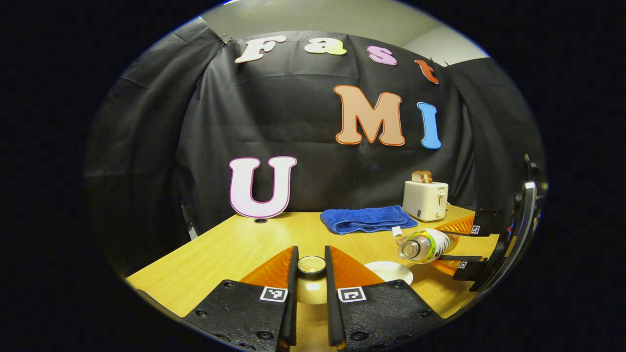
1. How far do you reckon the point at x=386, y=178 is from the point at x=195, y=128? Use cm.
about 99.7 centimetres
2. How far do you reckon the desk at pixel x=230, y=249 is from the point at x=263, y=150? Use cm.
about 53.1 centimetres
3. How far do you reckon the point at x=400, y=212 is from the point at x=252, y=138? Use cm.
about 78.1 centimetres
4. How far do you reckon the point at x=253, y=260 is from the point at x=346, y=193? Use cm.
about 56.9 centimetres
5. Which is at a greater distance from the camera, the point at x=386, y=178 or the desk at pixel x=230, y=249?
the point at x=386, y=178
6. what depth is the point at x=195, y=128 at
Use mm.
about 554 millimetres
